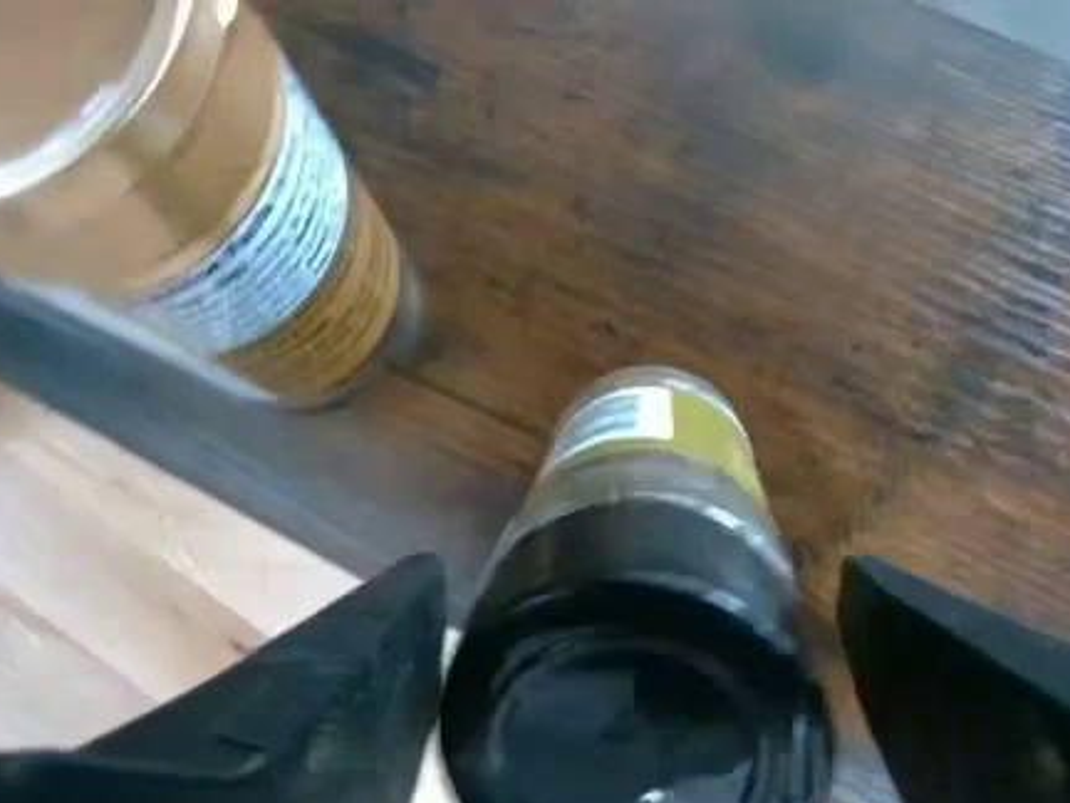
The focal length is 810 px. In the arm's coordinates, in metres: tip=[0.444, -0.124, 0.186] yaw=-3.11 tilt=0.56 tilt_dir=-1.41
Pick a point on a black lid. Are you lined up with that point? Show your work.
Black lid: at (635, 719)
Going straight down, the gripper lands at: (649, 586)
Error right in the image ≈ -0.001 m
Error up in the image ≈ -0.014 m
Image right, in the arm's axes = (cos(yaw), sin(yaw)) = (cos(-3.11), sin(-3.11)) = (-1.000, -0.032)
Image up, in the arm's axes = (-sin(yaw), cos(yaw)) = (0.032, -1.000)
Move = error right × image right + error up × image up = -0.001 × (-1.000, -0.032) + (-0.014) × (0.032, -1.000) = (0.001, 0.014) m
Target = tip + move = (0.444, -0.124) + (0.001, 0.014) = (0.445, -0.110) m
Distance to move = √(0.001² + 0.014²) = 0.014 m
Lined up (within 0.02 m)? 0.014 < 0.02, so yes
